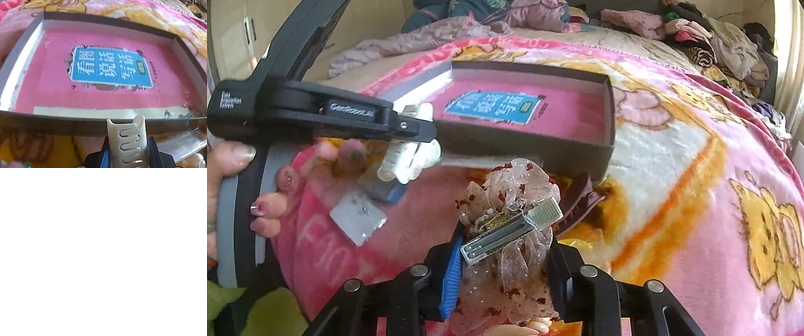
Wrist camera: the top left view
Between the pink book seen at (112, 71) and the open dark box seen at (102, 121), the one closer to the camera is the open dark box.
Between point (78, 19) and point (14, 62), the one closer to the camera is point (14, 62).
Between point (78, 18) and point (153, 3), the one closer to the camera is point (78, 18).
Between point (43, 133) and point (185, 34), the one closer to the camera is point (43, 133).
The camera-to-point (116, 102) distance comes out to 7.6 inches.
